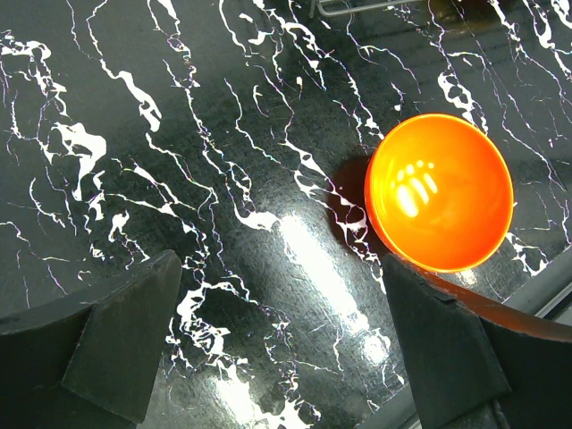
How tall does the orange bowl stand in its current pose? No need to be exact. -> 0.06 m
